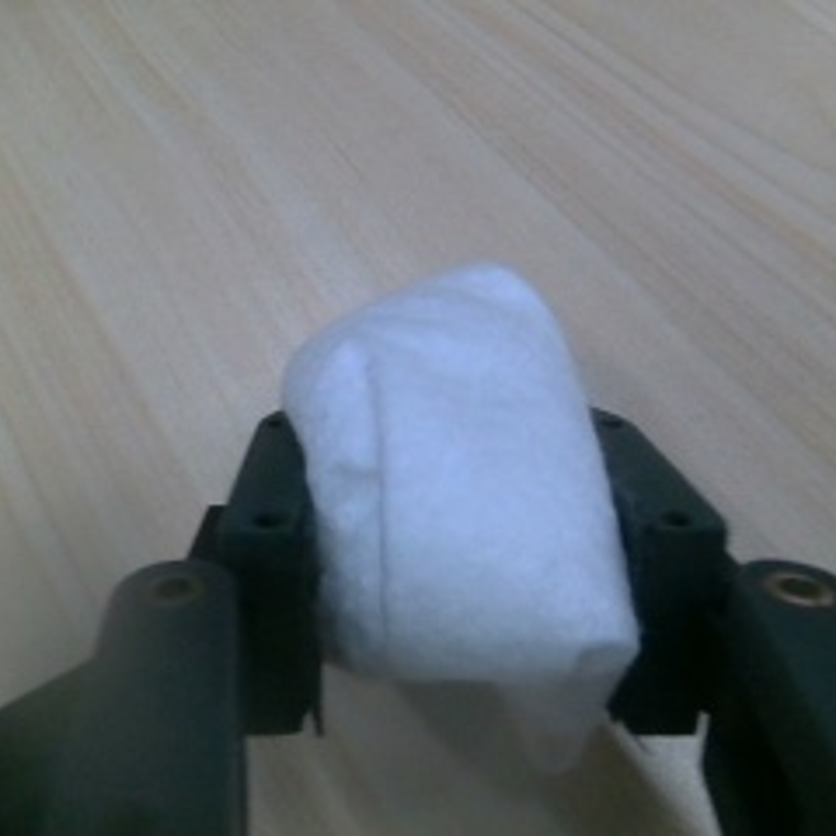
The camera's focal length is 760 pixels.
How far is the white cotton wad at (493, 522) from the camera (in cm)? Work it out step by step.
Actual size ≈ 3.0 cm
Endpoints: (321, 557), (608, 499)
Apparent size = √((608 − 321)² + (557 − 499)²) = 293 px
Distance = focal length × actual size / apparent size = 760 × 3.0 / 293 = 7.8 cm
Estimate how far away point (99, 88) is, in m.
0.17
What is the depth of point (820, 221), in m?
0.14
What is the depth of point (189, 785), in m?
0.05
